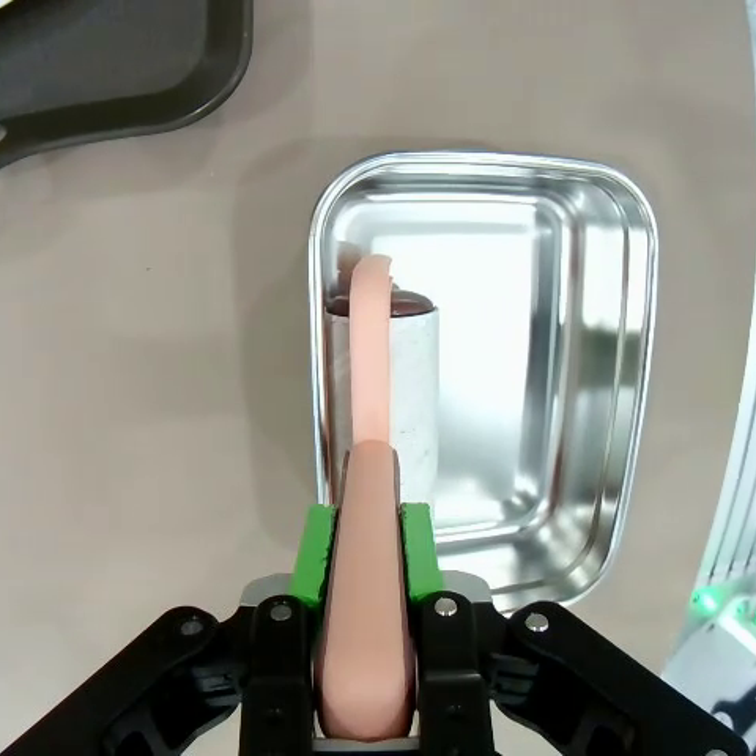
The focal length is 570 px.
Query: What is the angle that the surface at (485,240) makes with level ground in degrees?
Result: 3
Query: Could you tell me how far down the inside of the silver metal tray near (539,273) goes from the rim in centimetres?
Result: 5.7
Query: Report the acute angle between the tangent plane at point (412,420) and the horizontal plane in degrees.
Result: 21
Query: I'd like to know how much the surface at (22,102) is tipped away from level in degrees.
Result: 3
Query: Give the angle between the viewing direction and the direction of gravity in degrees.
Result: 19
